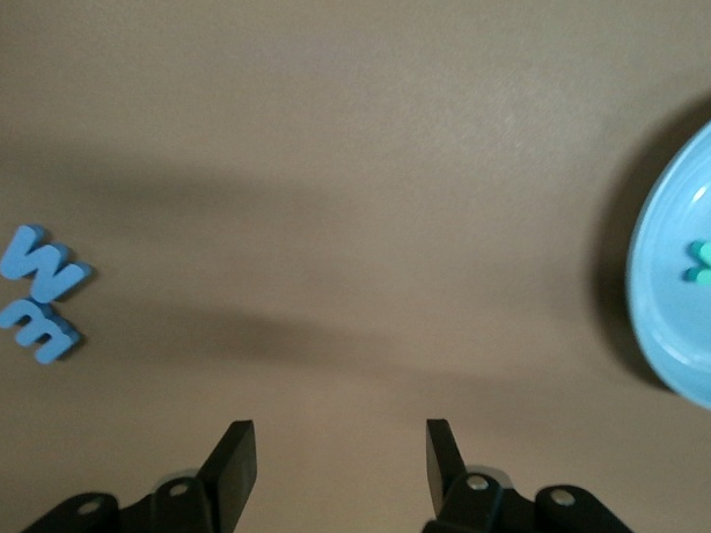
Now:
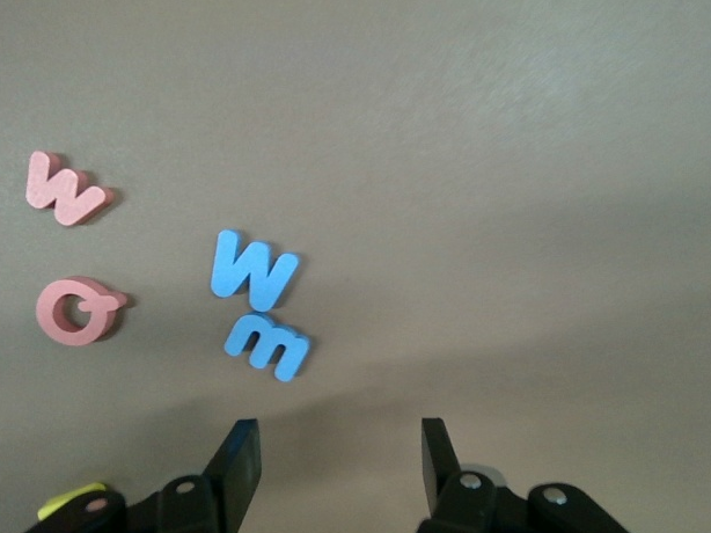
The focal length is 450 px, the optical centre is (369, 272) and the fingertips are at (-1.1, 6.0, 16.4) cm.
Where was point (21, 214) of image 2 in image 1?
out of view
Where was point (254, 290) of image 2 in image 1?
[37, 283]
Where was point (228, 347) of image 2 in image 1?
out of view
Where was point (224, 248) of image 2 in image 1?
[20, 240]
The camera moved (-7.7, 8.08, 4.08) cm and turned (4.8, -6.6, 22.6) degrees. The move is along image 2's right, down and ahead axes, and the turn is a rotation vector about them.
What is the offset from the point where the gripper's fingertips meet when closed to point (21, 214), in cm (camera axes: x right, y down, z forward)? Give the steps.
In image 1: out of view, so can't triangulate
Estimated depth ~ 21.1 cm
Right of the camera ~ -16.5 cm
Down from the camera ~ -2.8 cm
From the fingertips = (right, down, depth) - fingertips = (-16.5, -2.8, 21.1) - (-1.1, 6.0, 16.4) = (-15.4, -8.8, 4.7) cm
Between the fingers? no
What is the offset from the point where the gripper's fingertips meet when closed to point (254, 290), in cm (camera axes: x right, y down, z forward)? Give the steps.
In image 1: (37, 283)
Lens distortion: small
Without the rotation = (37, 283) rotated by (-4.8, 6.6, -22.6) degrees = (140, 428)
Parallax in y = 428 - 290 = 138 px
Pixels from centre = 428 - 272 = 156 px
Depth = (focal length * move down - pixels from centre * move ahead) / parallax = (450 * 8.08 - 156 * 4.08) / 138 = (3636 - 636.48) / 138 = 2999.52 / 138 = 21.7 cm
Right of the camera = (x - centre x) * depth / focal length = (254 - 369) * 21.7 / 450 = -5.5 cm
Down from the camera = (y - centre y) * depth / focal length = (290 - 272) * 21.7 / 450 = 0.9 cm
From the fingertips = (right, down, depth) - fingertips = (-5.5, 0.9, 21.7) - (-1.1, 6.0, 16.4) = (-4.4, -5.1, 5.3) cm
Between the fingers? no
